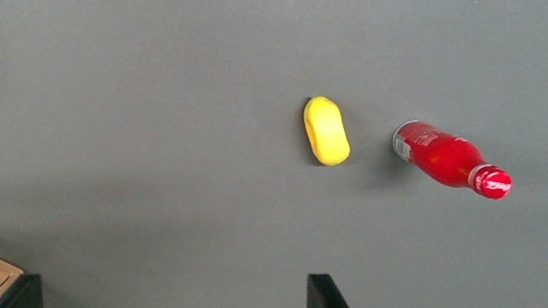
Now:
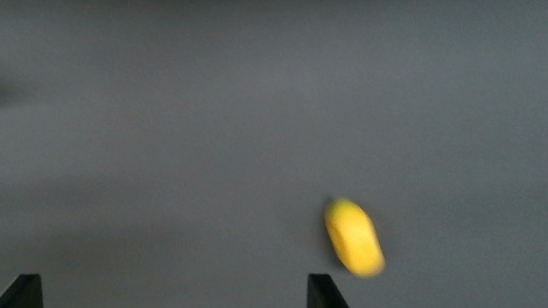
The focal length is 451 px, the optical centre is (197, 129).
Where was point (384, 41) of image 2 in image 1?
out of view
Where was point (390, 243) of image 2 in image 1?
[364, 145]
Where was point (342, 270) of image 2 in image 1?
[317, 167]
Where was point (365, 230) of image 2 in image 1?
[338, 125]
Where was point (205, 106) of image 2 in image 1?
[195, 6]
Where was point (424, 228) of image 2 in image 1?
[399, 132]
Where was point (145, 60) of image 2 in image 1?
out of view
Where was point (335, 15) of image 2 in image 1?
out of view
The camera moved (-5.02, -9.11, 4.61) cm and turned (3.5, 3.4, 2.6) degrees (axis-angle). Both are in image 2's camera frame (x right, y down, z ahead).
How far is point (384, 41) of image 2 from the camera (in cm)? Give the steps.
Same point in image 1: out of view, so can't triangulate
Depth by eye ≈ 51.2 cm
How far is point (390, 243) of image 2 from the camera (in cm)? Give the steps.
Same point in image 1: (364, 145)
Lens distortion: small
Without the rotation = (364, 145) rotated by (-3.5, -3.4, -2.6) degrees = (336, 165)
Disparity in y = 165 - 243 = -78 px
Pixels from centre = 165 - 129 = 36 px
Depth = (focal length * move down - pixels from centre * move ahead) / disparity = (451 * (-9.11) - 36 * 4.61) / (-78) = (-4108.61 - 165.96) / (-78) = -4274.57 / (-78) = 54.8 cm
